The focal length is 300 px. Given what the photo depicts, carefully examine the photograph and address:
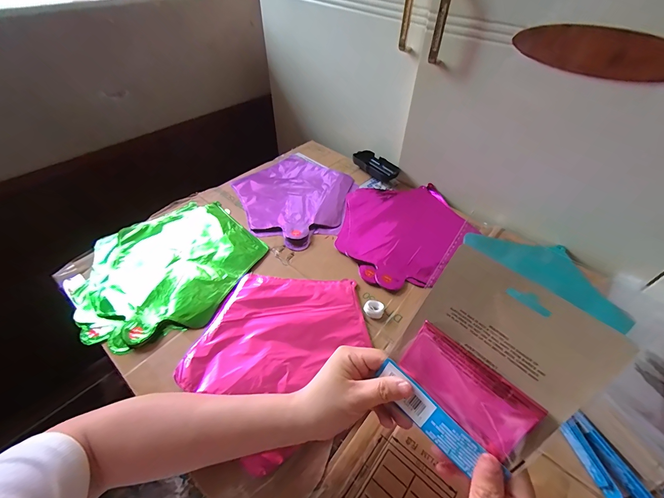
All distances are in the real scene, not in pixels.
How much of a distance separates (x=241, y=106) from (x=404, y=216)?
658 mm

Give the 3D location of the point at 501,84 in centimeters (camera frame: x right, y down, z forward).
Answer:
(33.0, -32.1, 59.2)

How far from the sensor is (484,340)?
0.711 ft

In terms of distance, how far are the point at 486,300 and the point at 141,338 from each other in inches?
15.86

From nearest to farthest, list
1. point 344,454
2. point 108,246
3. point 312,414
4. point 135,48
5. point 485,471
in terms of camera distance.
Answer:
point 485,471 → point 312,414 → point 344,454 → point 108,246 → point 135,48

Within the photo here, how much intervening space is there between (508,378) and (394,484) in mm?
181

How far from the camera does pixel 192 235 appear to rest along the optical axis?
0.53 m

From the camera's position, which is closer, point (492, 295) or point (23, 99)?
point (492, 295)

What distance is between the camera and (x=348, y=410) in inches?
10.12

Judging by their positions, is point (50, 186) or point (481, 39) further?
point (50, 186)

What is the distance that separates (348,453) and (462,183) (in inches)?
21.72

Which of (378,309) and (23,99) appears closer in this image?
(378,309)

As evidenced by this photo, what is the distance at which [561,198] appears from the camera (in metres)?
0.60

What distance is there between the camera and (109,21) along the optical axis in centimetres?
63.2

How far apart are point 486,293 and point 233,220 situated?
1.457 feet

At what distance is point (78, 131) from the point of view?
78.1cm

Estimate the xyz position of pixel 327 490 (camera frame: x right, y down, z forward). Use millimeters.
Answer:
(-4, 236, 297)

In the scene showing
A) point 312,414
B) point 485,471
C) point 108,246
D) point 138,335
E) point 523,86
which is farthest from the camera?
point 523,86

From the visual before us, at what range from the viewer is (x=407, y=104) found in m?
0.57

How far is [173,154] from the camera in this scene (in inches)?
33.98

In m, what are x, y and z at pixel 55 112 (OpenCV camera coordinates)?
(-0.632, -0.312, 0.695)

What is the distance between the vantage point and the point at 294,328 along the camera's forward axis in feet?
1.32

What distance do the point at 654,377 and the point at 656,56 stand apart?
38.1cm
